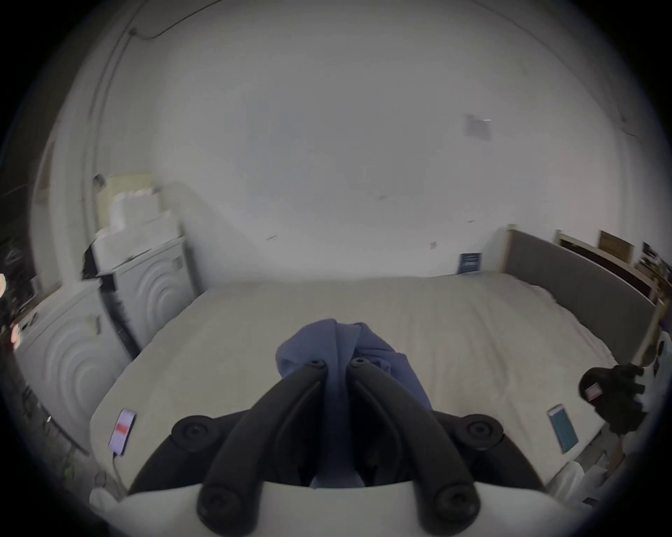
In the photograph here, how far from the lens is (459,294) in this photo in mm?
892

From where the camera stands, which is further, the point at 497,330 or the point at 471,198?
the point at 471,198

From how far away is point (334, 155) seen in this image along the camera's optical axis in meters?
0.970

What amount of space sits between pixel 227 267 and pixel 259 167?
2.224 feet

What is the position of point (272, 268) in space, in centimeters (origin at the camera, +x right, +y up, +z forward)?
(-39.6, 0.5, 120.8)

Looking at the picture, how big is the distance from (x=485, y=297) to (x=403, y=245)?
55.4cm

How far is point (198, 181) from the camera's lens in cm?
101.3

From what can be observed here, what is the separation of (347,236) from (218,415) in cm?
102.4

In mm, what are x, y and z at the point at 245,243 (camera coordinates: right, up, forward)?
(-562, 164, 1155)

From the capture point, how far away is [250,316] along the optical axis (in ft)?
2.665

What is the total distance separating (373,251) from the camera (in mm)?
1155

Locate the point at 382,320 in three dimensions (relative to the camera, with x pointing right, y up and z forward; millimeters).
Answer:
(185, -202, 762)

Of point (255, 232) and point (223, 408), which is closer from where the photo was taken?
point (223, 408)

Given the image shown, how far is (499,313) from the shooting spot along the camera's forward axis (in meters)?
0.681

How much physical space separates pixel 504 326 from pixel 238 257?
1.473m

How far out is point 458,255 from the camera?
1.147 metres

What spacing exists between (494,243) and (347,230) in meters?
1.049

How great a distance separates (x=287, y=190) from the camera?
41.10 inches

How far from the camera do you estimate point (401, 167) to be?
3.211 feet

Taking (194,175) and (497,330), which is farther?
(194,175)

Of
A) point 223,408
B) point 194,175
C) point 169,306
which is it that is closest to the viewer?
point 223,408

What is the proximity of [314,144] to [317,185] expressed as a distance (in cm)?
23.8

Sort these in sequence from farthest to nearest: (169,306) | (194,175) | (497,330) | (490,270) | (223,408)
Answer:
(490,270) > (194,175) > (169,306) > (497,330) > (223,408)
